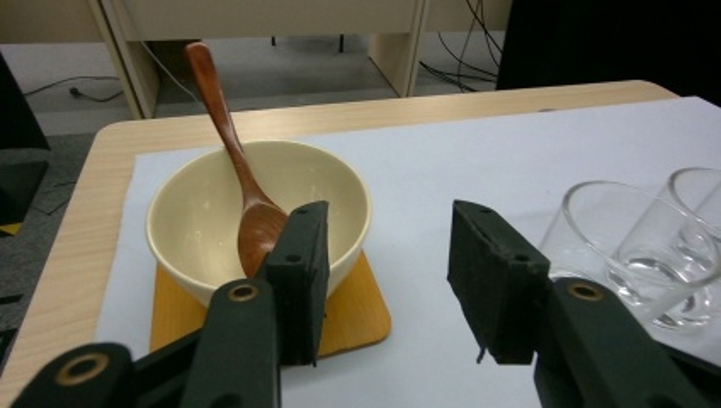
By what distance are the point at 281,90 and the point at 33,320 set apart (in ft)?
5.710

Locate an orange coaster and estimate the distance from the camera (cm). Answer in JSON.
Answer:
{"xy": [363, 320], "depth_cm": 22.9}

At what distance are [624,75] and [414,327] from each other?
146.7 cm

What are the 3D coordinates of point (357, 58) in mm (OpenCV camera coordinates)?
(-9, -872, 2192)

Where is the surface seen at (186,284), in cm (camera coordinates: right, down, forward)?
(-8.0, 3.7, 16.9)

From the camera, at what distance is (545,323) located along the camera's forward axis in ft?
0.235

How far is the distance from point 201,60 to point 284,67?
194.3cm

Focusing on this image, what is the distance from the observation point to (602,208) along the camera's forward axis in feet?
0.733

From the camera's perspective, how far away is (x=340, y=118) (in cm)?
44.7

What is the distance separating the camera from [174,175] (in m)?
0.218

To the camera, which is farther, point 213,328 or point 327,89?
point 327,89

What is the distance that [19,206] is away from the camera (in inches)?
44.25

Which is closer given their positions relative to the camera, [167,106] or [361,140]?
[361,140]

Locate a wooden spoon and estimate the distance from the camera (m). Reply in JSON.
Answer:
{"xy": [247, 187], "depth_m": 0.228}

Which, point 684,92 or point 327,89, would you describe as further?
point 327,89

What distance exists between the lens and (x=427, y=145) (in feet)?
1.257

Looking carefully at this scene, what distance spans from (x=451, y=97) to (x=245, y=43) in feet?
6.851

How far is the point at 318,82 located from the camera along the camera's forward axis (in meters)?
1.935

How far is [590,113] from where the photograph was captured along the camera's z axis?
0.460 meters
